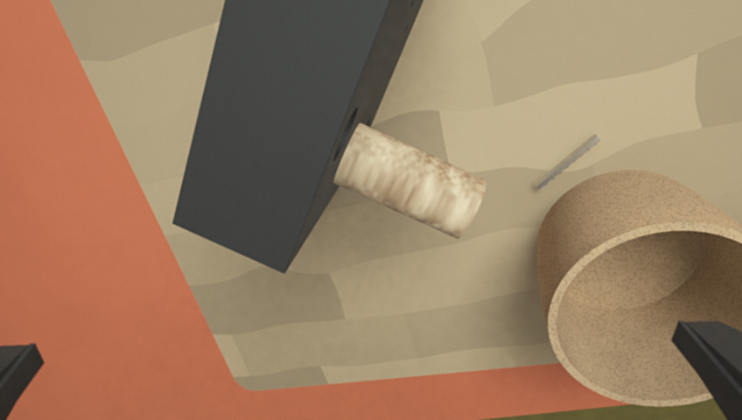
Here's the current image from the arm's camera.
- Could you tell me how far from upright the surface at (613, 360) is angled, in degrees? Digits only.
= 2
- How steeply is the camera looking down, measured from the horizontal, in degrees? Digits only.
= 63
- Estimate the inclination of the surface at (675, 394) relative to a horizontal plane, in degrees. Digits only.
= 90
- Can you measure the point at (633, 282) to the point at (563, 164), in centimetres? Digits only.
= 9.7
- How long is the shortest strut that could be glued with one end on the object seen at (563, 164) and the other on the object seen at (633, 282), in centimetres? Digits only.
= 1.3
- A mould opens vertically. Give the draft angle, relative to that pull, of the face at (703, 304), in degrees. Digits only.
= 4
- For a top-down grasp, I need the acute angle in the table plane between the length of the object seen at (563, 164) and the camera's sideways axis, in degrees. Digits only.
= 49
